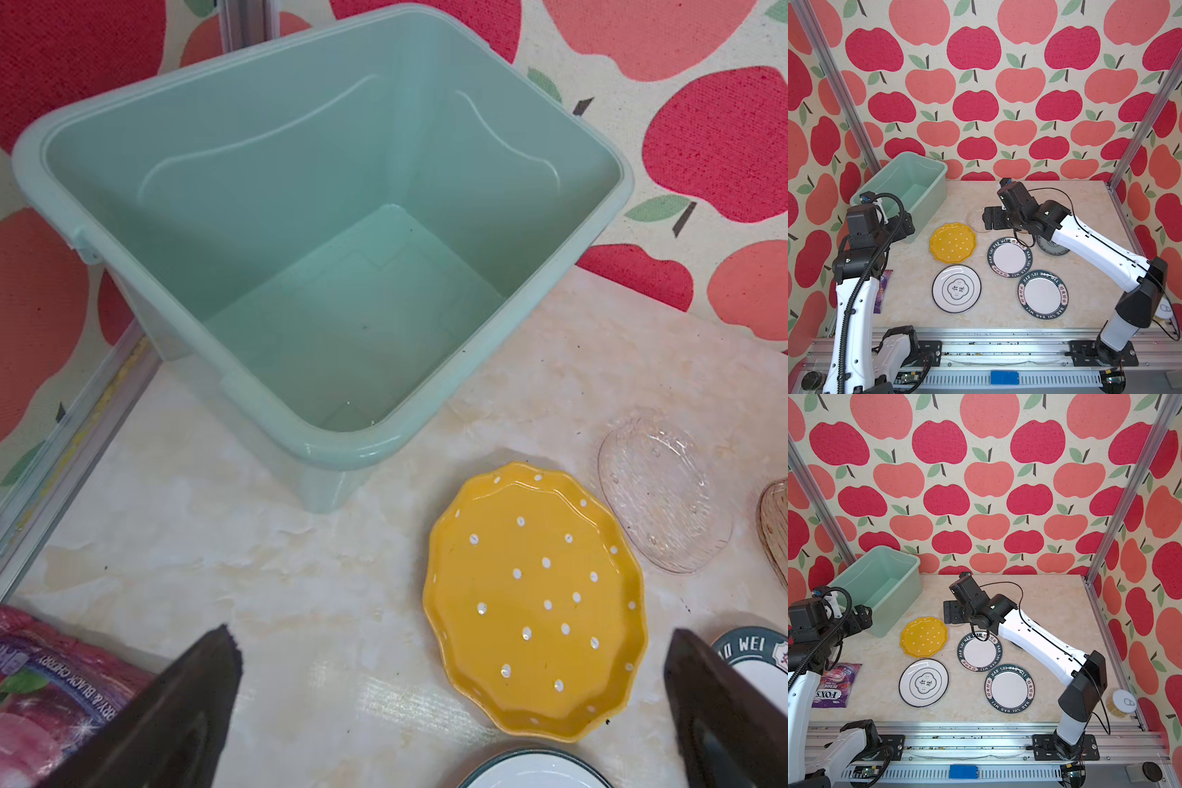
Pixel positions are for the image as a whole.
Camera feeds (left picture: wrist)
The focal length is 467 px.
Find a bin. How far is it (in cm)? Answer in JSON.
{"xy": [256, 172], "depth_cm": 37.4}
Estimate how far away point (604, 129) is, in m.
0.490
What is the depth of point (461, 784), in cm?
31.1
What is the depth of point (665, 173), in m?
0.512
